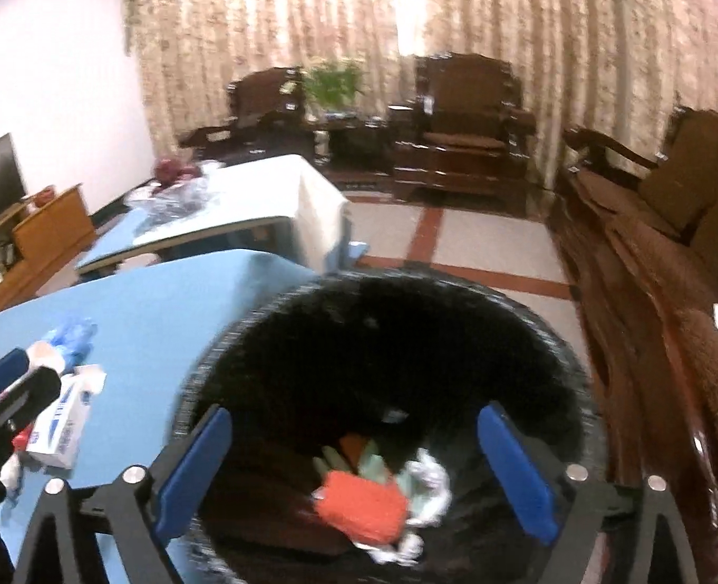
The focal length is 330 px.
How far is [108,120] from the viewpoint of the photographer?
2.337m

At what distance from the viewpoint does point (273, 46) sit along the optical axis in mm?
2100

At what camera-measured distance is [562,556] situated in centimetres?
3.6

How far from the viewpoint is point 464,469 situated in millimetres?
320

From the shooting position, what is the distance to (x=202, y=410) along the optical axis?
224 mm

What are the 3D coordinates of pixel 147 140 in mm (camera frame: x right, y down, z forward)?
(-2499, -1863, 2952)

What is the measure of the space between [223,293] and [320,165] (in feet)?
6.851

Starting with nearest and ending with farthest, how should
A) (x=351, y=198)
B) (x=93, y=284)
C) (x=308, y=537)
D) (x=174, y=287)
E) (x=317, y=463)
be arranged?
1. (x=308, y=537)
2. (x=317, y=463)
3. (x=174, y=287)
4. (x=93, y=284)
5. (x=351, y=198)

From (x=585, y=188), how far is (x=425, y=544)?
138.9 centimetres

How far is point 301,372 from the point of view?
0.335m

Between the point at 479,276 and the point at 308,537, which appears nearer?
the point at 308,537

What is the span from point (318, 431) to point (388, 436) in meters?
0.093

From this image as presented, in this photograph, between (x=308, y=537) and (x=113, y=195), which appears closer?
(x=308, y=537)

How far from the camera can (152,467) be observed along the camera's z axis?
0.065 metres

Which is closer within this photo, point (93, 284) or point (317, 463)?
point (317, 463)

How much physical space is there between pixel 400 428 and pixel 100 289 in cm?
54.6

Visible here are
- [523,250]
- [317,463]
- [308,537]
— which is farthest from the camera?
[523,250]

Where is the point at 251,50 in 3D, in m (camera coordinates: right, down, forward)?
(-0.924, -2.150, 2.157)

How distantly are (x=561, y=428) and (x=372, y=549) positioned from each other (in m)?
0.259

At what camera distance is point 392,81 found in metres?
2.099

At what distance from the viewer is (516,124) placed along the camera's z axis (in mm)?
1411

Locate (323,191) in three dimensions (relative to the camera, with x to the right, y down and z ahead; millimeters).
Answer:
(-114, -327, 1015)

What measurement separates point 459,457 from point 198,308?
366 mm
